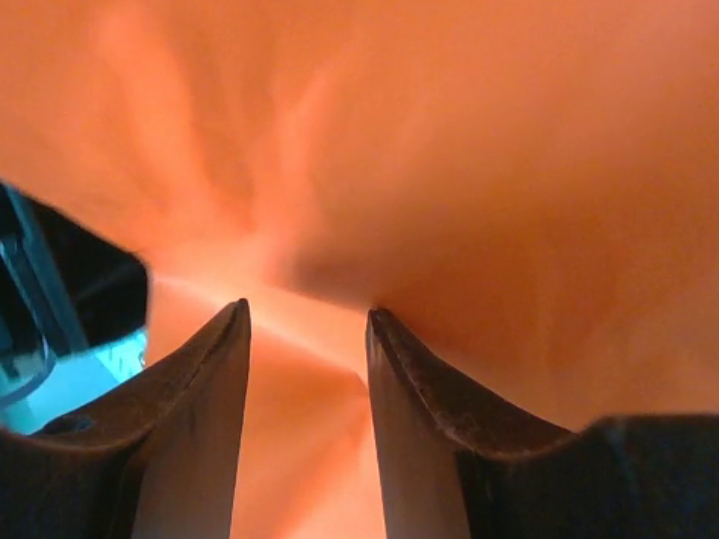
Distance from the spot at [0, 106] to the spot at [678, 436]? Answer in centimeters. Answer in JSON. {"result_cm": 14.5}
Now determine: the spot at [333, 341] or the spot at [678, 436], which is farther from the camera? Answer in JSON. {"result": "spot at [333, 341]"}
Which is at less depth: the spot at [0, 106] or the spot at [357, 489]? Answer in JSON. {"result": "spot at [0, 106]"}
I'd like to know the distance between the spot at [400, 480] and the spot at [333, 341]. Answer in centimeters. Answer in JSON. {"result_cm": 7.6}
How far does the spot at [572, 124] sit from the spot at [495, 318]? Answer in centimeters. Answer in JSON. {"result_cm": 5.3}
